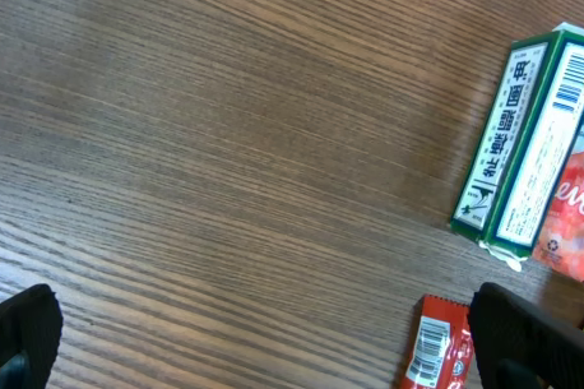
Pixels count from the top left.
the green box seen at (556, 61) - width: 3.6cm.
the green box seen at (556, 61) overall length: 9.6cm.
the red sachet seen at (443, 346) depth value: 20.3cm.
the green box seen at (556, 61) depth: 16.6cm.
